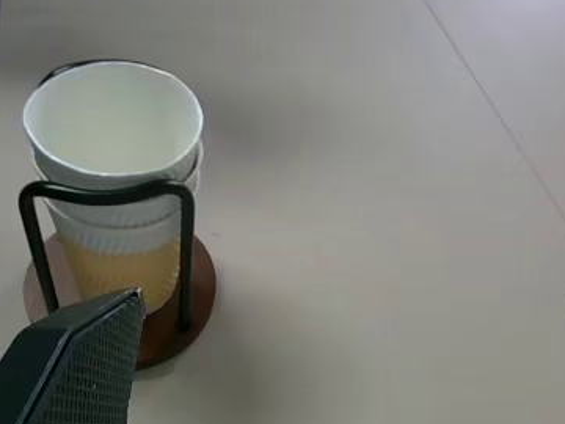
Quick check: width of the paper cup at pixel 109,124? Measure in centimetres. Leave out the unit.
7.0
